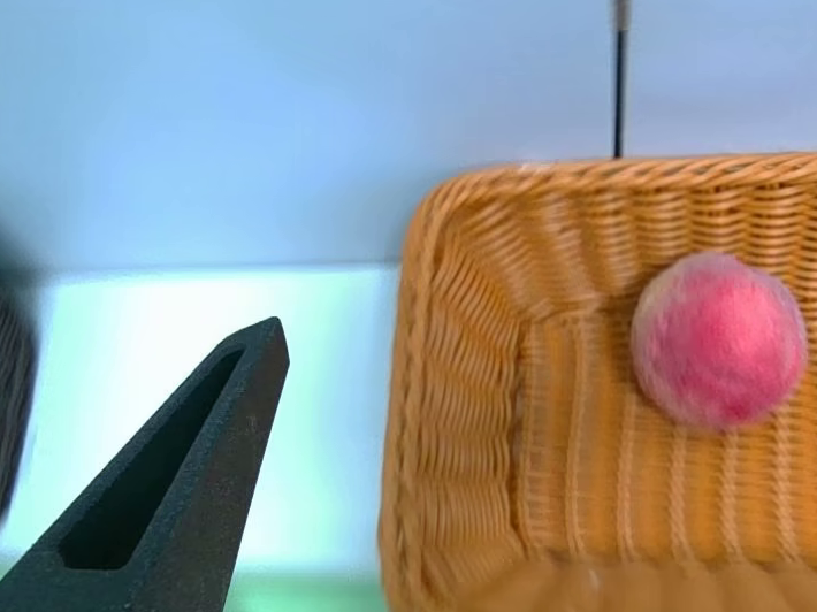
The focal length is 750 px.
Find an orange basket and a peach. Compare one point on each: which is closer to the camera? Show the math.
Orange basket: at (610, 541), depth ≈ 33.5 cm
Peach: at (717, 320), depth ≈ 28.4 cm
Comparison: 28.4 < 33.5
Closer to the camera: peach
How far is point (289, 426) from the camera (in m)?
0.39
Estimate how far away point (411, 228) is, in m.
0.32
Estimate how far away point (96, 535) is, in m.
0.08
